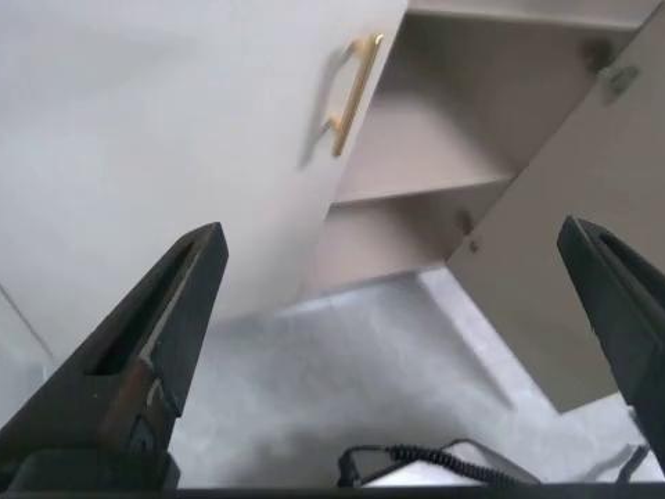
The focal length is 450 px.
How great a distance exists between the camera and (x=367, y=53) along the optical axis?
395 millimetres

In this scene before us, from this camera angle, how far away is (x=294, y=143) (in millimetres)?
476

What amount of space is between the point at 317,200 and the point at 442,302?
23.36 inches

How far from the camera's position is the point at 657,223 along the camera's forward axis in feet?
1.956

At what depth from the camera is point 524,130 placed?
0.756 m

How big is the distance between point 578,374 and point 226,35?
793 mm

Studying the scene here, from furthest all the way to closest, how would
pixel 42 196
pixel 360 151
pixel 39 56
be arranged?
pixel 360 151, pixel 42 196, pixel 39 56

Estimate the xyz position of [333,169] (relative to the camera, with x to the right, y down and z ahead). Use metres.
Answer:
(0.002, -0.097, 0.549)

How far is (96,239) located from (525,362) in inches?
31.42

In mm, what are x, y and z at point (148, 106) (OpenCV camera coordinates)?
(-145, -114, 366)

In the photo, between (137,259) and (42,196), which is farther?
(137,259)

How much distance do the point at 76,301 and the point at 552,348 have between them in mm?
779

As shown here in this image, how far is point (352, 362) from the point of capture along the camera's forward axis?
37.52 inches

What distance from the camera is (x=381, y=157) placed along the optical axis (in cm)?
72.7

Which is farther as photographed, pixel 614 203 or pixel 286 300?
pixel 286 300

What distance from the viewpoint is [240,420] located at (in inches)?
33.45

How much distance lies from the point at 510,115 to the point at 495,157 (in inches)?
2.97

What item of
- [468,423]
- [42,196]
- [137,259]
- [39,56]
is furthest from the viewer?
[468,423]

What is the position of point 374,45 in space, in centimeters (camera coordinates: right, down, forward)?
(3.7, -17.7, 38.9)

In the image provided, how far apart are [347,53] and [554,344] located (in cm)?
67.5

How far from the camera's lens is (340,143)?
1.580ft

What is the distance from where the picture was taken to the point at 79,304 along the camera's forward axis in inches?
22.60

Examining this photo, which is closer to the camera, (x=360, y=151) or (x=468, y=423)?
(x=360, y=151)
